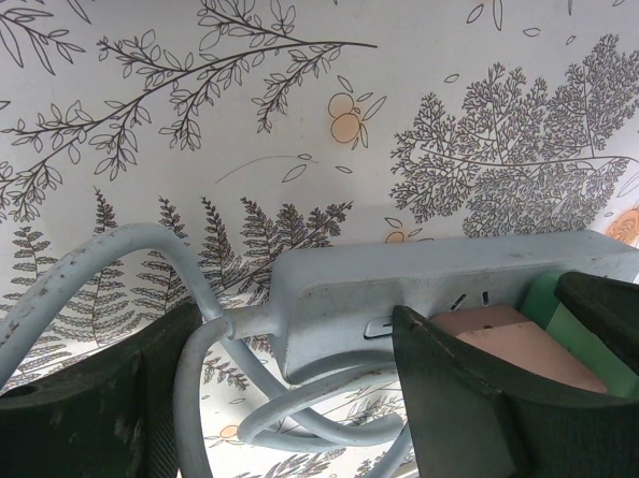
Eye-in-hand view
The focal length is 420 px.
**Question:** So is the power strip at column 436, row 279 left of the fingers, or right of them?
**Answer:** right

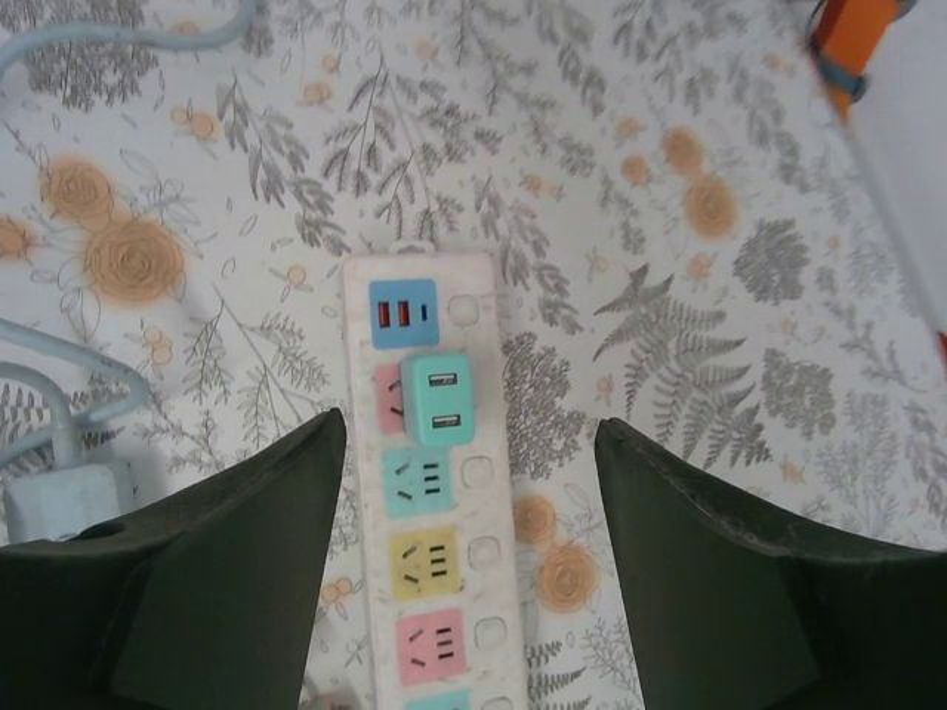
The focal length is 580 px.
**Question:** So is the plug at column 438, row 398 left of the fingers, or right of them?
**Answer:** left

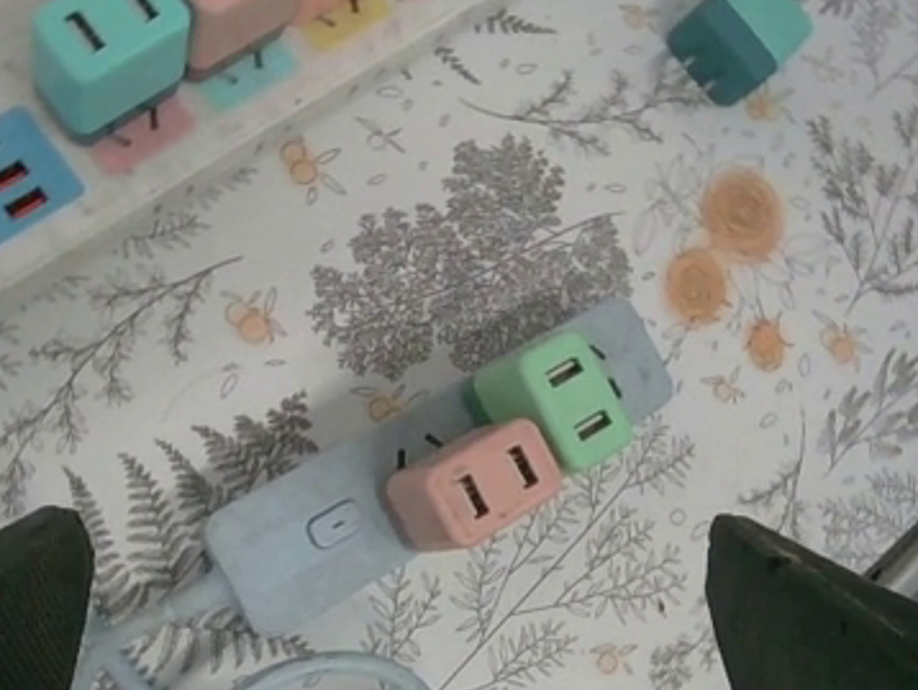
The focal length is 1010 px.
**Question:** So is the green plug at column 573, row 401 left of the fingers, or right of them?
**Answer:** right

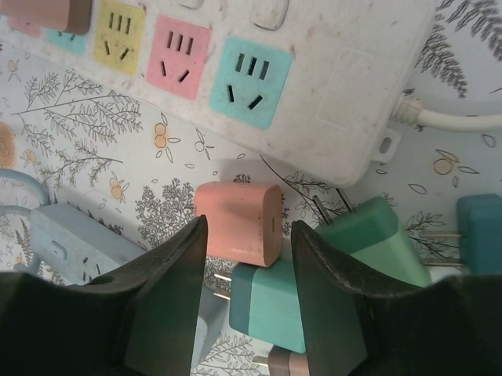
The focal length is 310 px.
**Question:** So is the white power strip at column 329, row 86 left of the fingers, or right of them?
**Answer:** right

